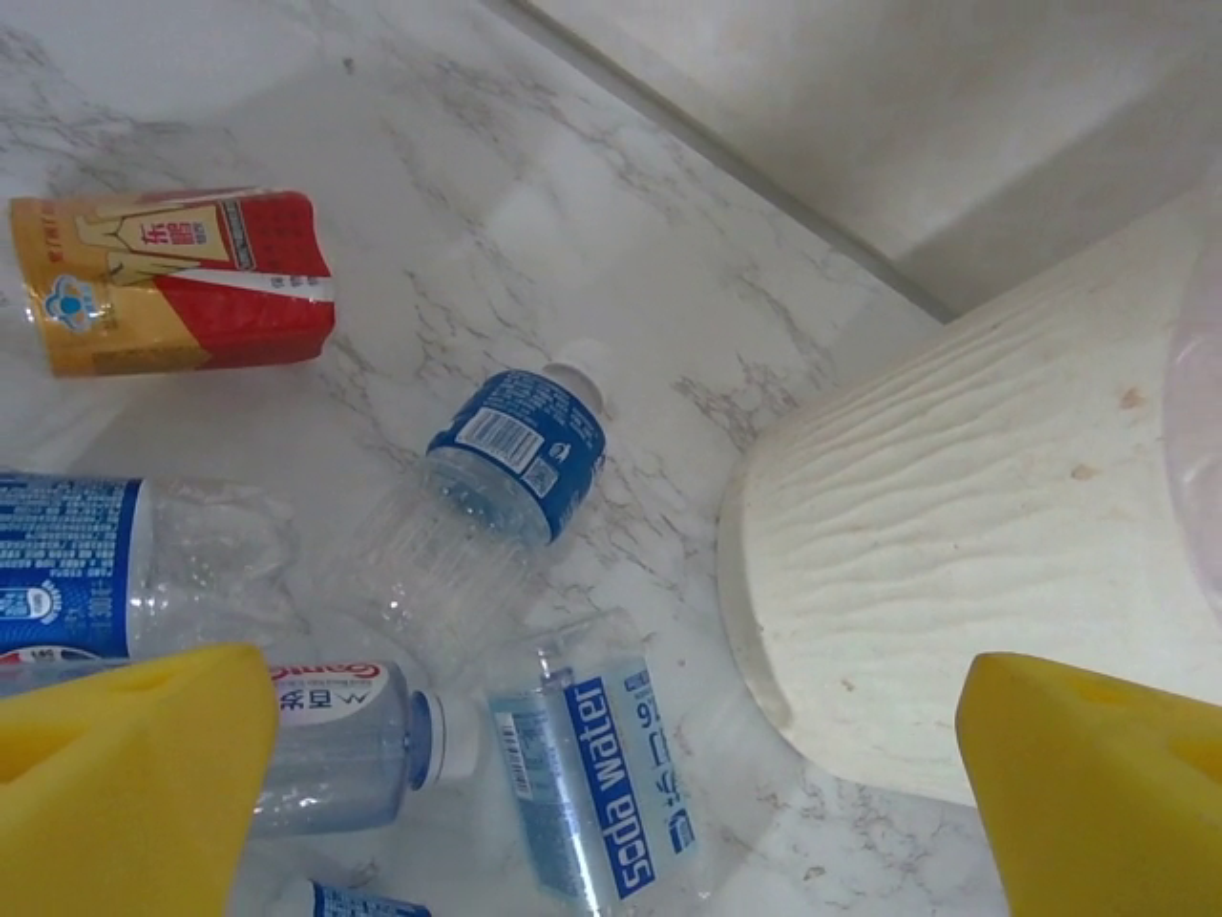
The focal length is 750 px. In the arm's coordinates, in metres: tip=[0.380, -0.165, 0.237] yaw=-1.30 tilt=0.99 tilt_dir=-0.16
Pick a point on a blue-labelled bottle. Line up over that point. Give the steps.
Blue-labelled bottle: at (608, 830)
Spot straight below the gripper: (320, 705)
Error right in the image ~ 0.102 m
Error up in the image ~ -0.040 m
Image right, in the arm's axes = (cos(yaw), sin(yaw)) = (cos(-1.30), sin(-1.30)) = (0.267, -0.964)
Image up, in the arm's axes = (-sin(yaw), cos(yaw)) = (0.964, 0.267)
Move = error right * image right + error up * image up = 0.102 * (0.267, -0.964) + (-0.040) * (0.964, 0.267) = (-0.011, -0.109) m
Target = tip + move = (0.380, -0.165) + (-0.011, -0.109) = (0.369, -0.274) m
Distance to move = sqrt((-0.011)**2 + (-0.109)**2) = 0.110 m
Lined up to begin with (within 0.02 m)? 0.110 >= 0.02, so no
